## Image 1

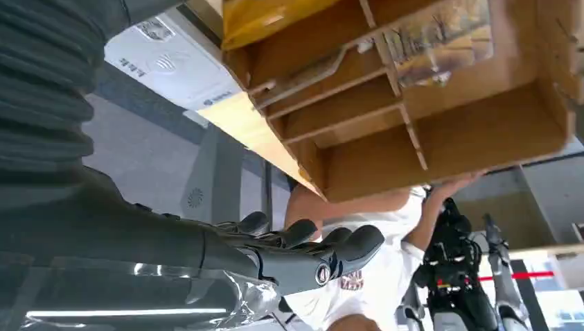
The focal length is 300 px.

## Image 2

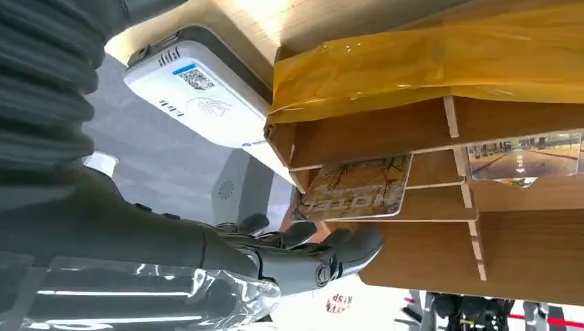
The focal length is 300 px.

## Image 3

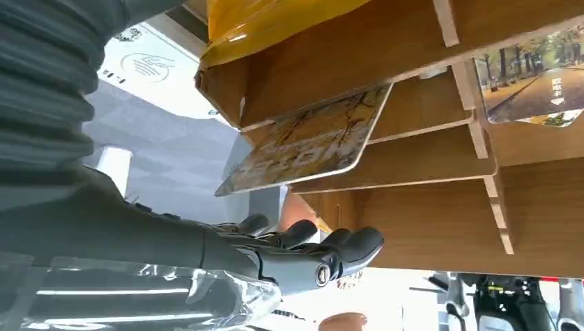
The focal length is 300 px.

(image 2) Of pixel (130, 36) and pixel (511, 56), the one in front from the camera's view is pixel (511, 56).
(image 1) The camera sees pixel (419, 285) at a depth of 184.7 cm.
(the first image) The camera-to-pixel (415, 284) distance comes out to 190.6 cm.
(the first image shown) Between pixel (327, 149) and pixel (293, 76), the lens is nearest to pixel (293, 76).
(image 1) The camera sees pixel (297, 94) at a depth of 23.3 cm.
